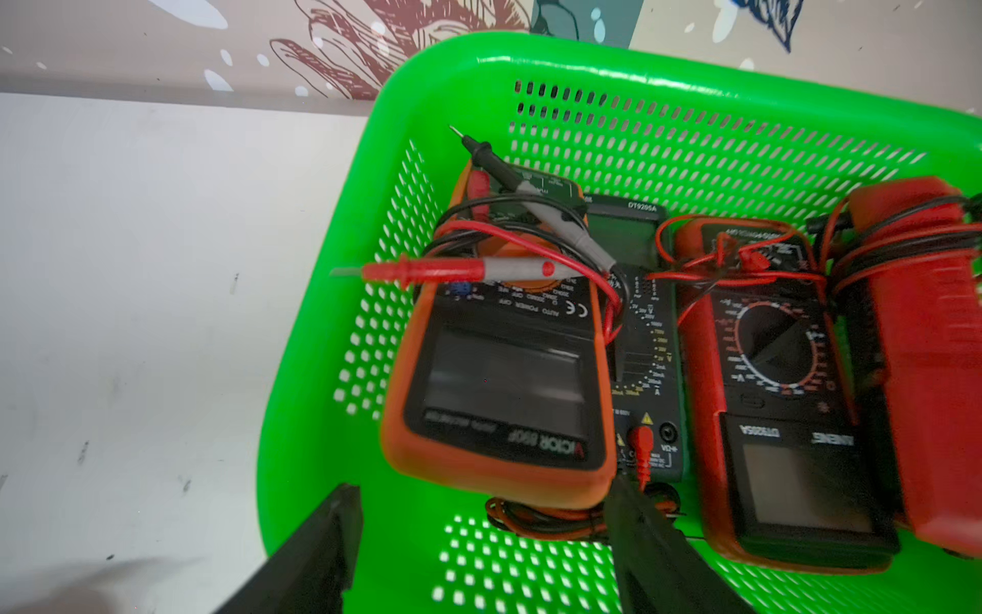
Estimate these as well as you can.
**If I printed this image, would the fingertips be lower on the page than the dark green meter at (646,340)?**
yes

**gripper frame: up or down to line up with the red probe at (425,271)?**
up

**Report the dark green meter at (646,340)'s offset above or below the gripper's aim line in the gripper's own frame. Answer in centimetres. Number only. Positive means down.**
2.4

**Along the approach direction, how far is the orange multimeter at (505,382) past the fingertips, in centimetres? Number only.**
3.8

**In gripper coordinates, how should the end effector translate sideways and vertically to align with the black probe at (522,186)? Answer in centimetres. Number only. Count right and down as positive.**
1.8, -5.8

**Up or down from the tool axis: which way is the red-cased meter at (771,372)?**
down

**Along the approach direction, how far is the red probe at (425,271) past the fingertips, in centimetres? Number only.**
5.8

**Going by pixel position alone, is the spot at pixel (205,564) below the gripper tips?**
yes

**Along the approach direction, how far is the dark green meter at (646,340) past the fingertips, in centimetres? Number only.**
10.9

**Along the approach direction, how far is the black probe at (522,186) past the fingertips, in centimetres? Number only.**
11.1

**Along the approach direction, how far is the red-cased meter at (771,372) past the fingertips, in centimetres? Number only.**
9.4

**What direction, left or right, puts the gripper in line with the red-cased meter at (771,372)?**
right

